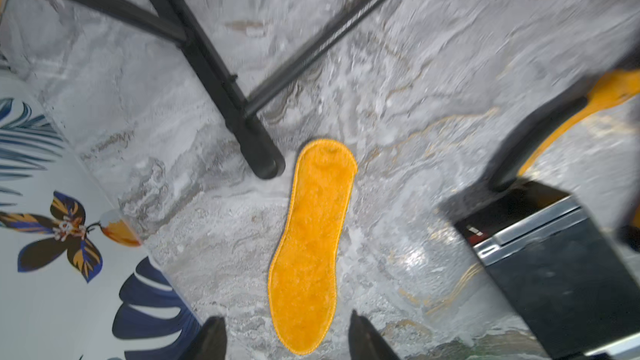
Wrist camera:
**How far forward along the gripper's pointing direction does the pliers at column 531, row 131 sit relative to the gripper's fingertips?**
Roughly 132 millimeters.

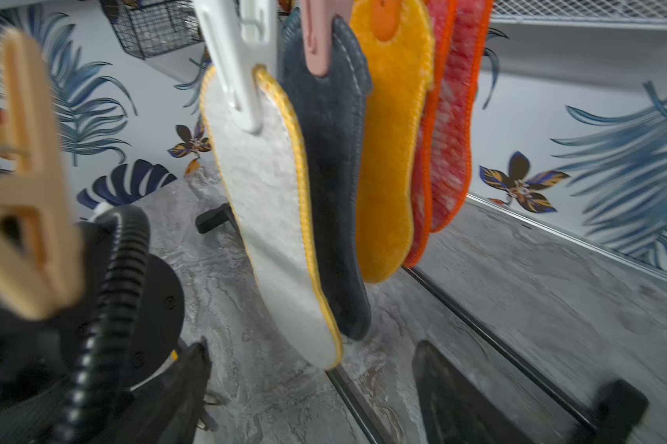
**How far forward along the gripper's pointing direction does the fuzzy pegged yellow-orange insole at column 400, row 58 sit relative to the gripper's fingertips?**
Roughly 92 millimeters.

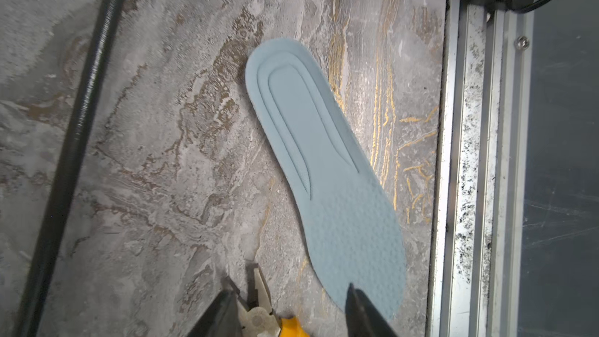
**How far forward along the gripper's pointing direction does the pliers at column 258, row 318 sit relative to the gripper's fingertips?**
Roughly 59 millimeters.

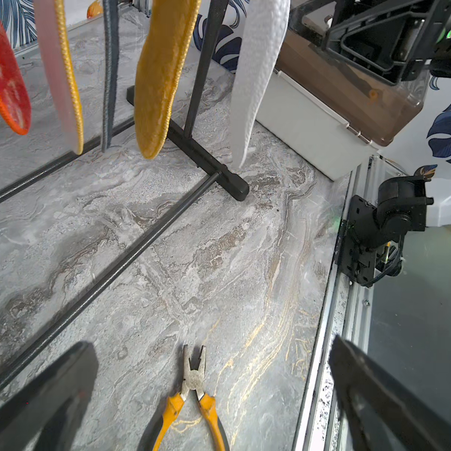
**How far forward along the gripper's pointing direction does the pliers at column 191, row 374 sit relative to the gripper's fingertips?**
Roughly 134 millimeters.

